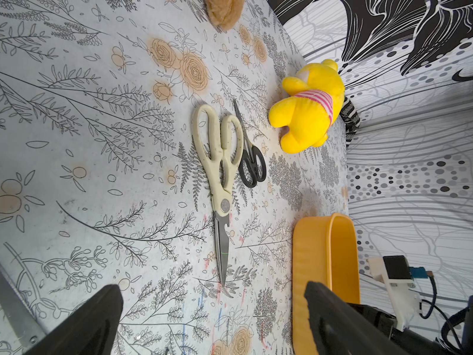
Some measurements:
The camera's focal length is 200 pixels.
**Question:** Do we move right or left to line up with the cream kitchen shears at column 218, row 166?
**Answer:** Right.

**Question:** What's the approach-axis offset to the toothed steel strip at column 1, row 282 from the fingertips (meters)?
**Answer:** Around 0.016m.

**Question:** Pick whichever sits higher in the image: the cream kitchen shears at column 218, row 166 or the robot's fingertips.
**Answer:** The cream kitchen shears at column 218, row 166.

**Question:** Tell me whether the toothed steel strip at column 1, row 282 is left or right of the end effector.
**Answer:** Left.

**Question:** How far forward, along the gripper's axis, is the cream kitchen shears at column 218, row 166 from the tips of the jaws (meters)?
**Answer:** Around 0.151m.

